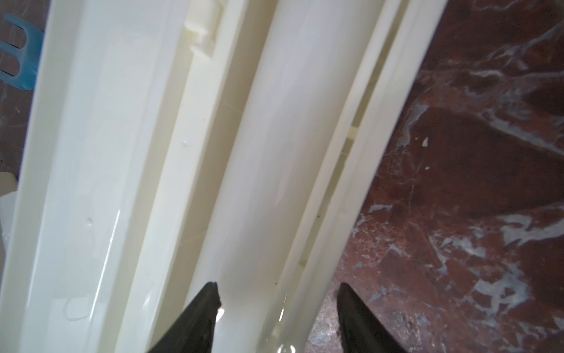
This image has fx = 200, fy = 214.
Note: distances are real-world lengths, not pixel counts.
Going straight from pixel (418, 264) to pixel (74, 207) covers 20 cm.
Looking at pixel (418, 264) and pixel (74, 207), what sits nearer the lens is pixel (74, 207).
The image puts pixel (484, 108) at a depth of 12 cm.
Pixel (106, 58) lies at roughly 8 cm from the camera.
